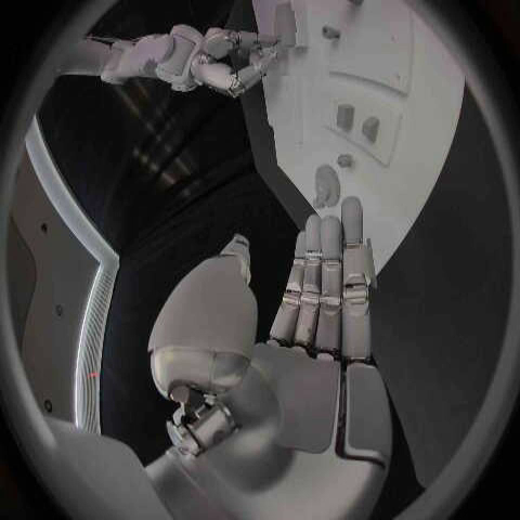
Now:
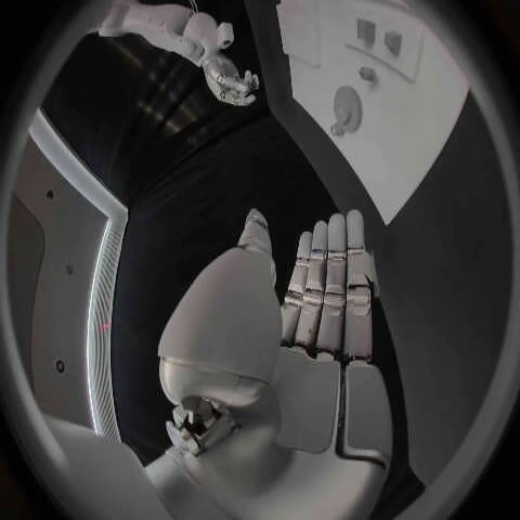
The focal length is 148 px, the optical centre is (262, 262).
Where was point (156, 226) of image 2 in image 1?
[148, 277]
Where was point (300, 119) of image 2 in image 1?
[285, 185]
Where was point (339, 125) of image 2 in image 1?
[320, 200]
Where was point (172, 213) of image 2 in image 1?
[164, 266]
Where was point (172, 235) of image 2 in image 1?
[164, 288]
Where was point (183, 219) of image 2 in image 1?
[175, 272]
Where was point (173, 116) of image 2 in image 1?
[169, 168]
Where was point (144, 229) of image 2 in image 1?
[136, 277]
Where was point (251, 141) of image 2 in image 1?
[240, 196]
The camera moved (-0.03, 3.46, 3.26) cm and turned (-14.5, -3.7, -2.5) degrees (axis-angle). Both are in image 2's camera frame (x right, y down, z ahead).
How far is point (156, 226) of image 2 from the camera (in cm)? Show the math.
Same point in image 1: (148, 277)
Lens distortion: too large to triangulate
Depth ≈ 109.5 cm
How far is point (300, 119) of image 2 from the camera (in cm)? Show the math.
Same point in image 1: (285, 185)
Lens distortion: too large to triangulate
Depth ≈ 33.7 cm
